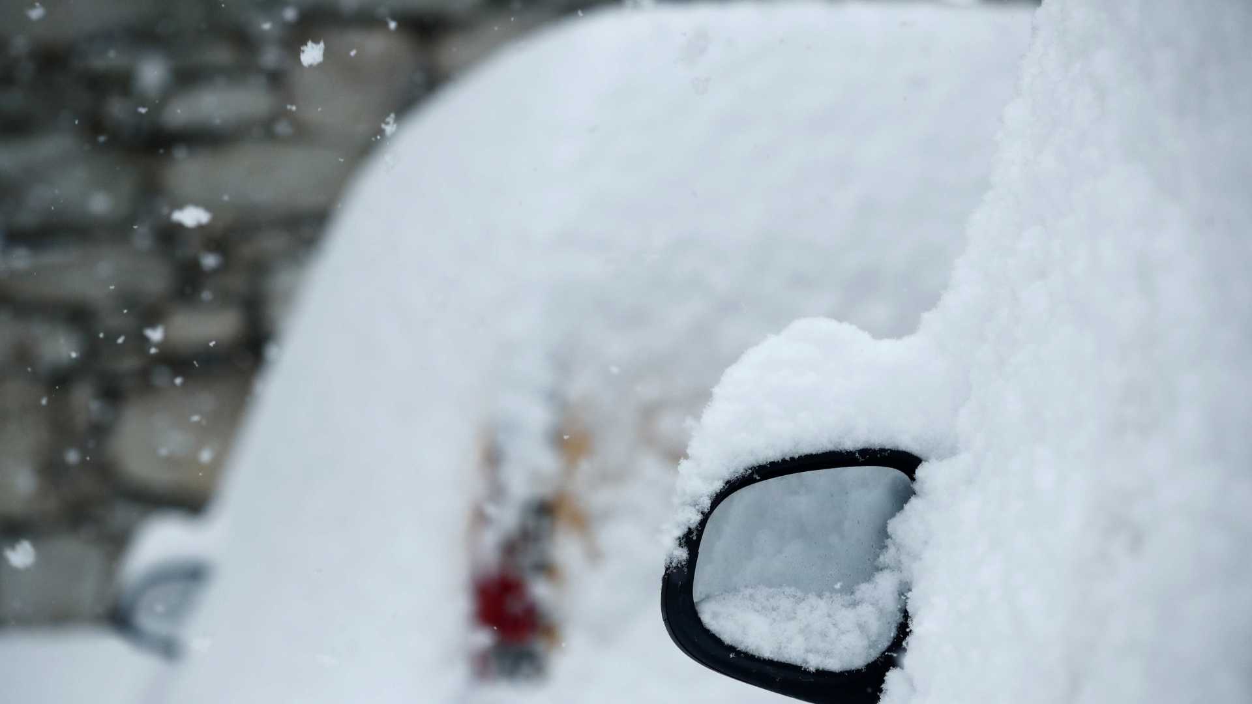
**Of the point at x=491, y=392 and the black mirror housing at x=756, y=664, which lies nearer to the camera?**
The black mirror housing at x=756, y=664.

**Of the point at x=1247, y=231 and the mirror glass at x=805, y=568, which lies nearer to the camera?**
The point at x=1247, y=231.

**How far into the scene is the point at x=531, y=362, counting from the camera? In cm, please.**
89.9 centimetres.

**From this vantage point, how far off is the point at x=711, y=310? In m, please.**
0.934 metres.

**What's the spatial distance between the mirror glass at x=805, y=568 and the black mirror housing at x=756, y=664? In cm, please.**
7.2 centimetres.

